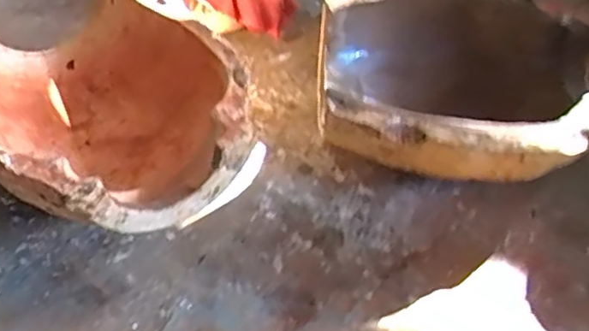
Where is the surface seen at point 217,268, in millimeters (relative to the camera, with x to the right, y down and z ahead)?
(-81, 108, 630)

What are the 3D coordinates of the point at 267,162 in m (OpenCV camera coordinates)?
(-0.033, -0.004, 0.734)

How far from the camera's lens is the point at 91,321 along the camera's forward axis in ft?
1.89

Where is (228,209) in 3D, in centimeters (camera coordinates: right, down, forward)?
(-7.5, 5.0, 67.6)

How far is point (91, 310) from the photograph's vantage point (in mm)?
584

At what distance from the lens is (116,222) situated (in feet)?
1.73

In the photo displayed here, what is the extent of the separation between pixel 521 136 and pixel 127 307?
42.4cm

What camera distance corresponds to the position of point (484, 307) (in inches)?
24.68

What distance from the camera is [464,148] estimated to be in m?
0.58

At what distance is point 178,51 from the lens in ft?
2.32

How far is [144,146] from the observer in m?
0.69

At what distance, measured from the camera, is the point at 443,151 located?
0.59m

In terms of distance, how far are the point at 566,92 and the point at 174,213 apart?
1.610 ft

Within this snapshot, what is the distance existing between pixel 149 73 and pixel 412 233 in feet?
1.21

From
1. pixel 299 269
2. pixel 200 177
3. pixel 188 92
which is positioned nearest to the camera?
pixel 200 177

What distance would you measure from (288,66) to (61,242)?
401mm

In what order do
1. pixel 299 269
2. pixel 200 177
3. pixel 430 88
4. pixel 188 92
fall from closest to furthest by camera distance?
1. pixel 200 177
2. pixel 299 269
3. pixel 188 92
4. pixel 430 88

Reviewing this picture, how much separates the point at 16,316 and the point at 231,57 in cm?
33.6

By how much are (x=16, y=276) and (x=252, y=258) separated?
0.24m

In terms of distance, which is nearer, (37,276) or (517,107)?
(37,276)

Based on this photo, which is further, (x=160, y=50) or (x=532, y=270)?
(x=160, y=50)

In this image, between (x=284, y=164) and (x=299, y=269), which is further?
(x=284, y=164)

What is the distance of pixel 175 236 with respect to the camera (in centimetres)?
64.9
